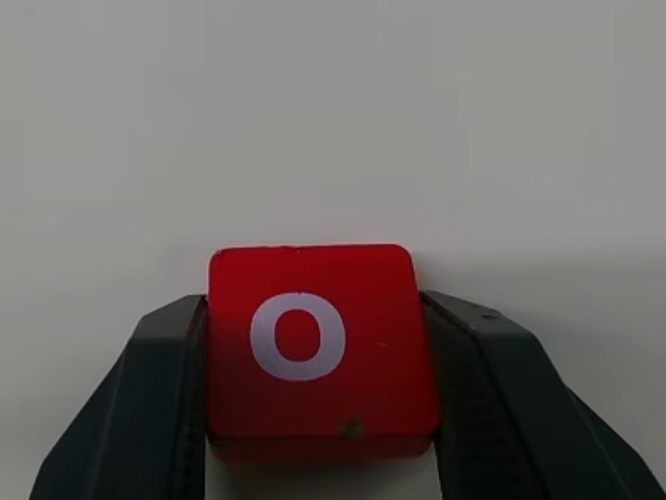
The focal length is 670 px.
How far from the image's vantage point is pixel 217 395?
8.7 centimetres

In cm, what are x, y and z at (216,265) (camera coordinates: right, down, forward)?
(-1.7, 0.2, 9.7)

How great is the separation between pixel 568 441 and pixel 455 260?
0.061m

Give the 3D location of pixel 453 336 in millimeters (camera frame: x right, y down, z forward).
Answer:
(14, 11, 84)

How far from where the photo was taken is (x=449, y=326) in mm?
87

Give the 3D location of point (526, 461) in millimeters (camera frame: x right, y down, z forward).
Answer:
(18, 20, 65)

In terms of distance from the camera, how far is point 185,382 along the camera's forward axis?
70mm

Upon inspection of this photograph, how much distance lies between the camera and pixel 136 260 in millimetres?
122

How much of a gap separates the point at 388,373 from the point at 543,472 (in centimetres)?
2.9

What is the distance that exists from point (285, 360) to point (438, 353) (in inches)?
0.79

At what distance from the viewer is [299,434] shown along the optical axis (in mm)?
86

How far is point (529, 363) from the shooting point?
0.075 metres

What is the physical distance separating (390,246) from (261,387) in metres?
0.028

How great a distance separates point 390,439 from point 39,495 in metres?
0.046

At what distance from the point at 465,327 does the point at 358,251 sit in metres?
0.022

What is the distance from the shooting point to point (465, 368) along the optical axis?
0.080 metres

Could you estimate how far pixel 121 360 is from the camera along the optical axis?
0.073 m

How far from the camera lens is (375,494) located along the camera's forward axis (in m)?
0.106
